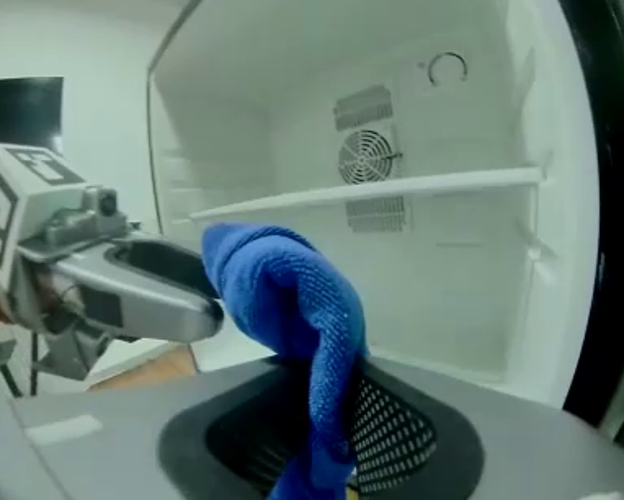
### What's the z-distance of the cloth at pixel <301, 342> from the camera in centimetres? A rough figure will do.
10

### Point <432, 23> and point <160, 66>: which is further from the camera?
point <160, 66>

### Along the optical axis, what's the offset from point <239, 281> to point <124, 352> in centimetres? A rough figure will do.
38

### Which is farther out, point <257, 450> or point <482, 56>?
point <482, 56>

